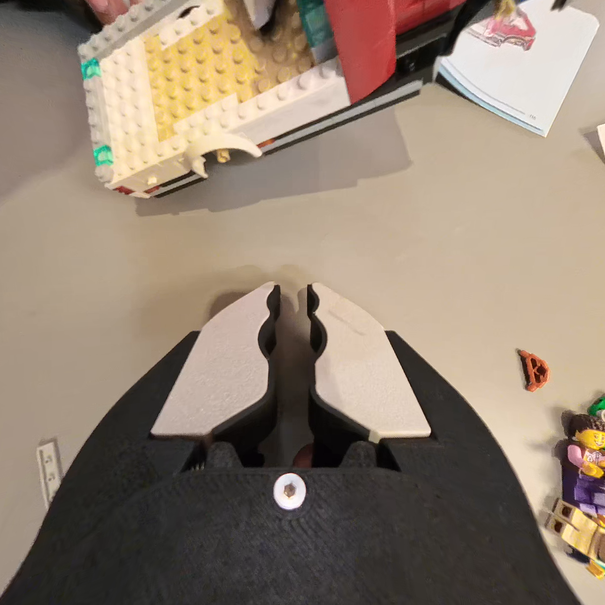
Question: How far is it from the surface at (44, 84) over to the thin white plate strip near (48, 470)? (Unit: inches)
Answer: 9.5 inches

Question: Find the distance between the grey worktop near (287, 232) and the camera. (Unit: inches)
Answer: 6.5 inches

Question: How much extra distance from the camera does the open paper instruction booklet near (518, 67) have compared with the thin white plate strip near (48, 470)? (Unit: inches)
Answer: 2.9 inches

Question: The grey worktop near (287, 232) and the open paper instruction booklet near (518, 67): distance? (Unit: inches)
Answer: 8.3 inches

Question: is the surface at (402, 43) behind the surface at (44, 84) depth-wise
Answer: No

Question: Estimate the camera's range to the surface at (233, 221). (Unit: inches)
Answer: 6.5 inches

